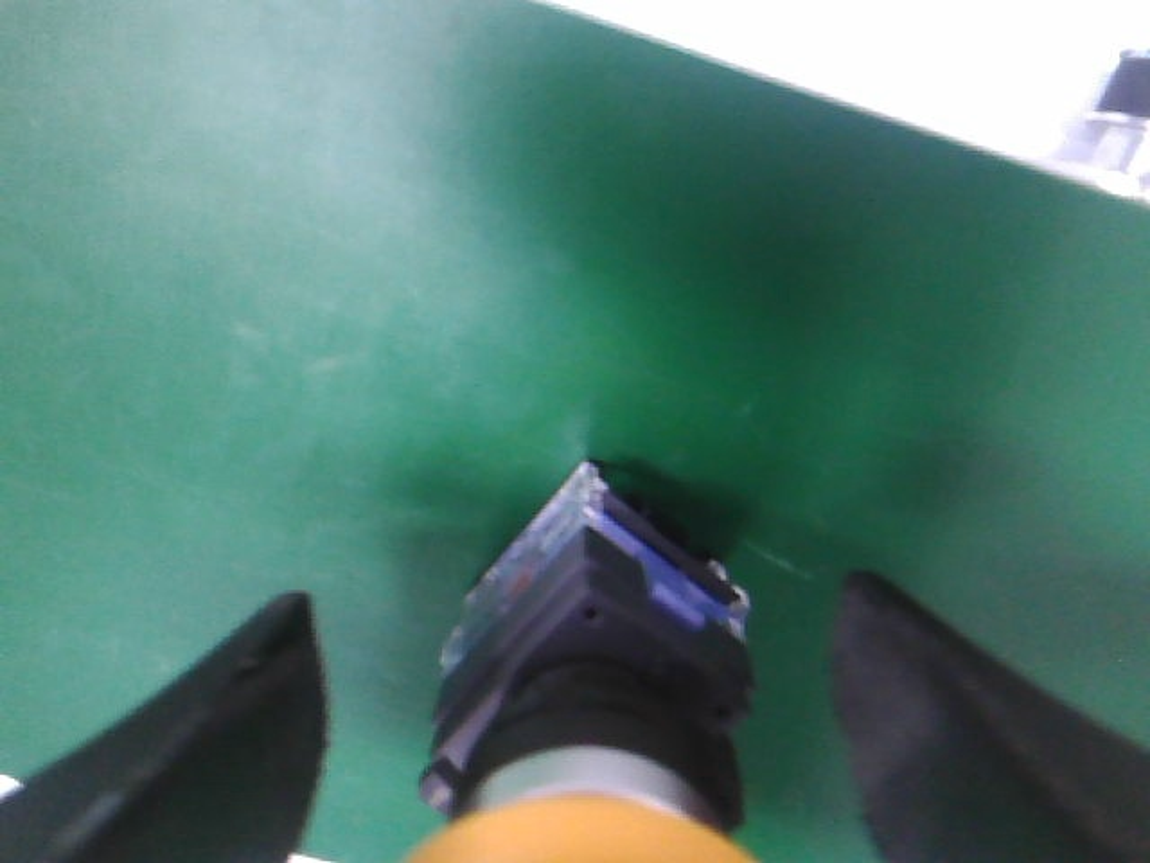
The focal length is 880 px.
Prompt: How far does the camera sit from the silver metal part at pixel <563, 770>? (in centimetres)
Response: 10 centimetres

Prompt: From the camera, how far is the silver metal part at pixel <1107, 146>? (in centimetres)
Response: 17 centimetres

